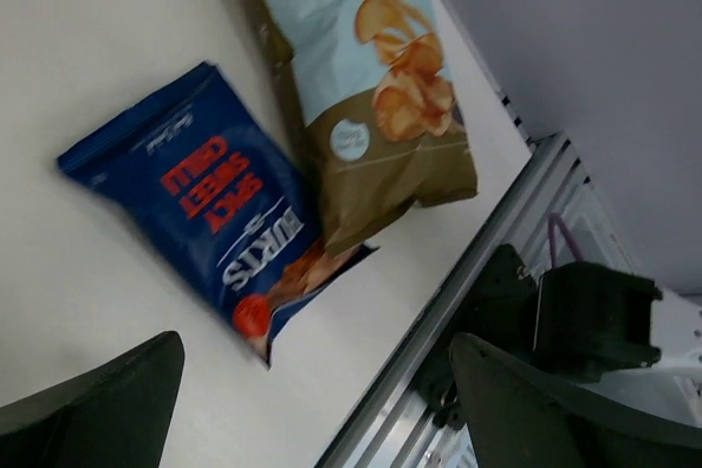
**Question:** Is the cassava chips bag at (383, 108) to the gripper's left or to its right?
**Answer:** right

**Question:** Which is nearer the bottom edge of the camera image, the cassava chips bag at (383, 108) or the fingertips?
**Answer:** the fingertips

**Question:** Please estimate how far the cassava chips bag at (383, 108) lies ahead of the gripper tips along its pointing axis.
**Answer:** 22.0 cm

